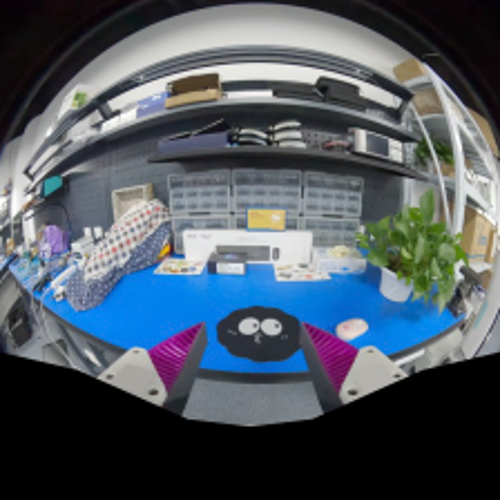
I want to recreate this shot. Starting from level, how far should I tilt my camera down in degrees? 21°
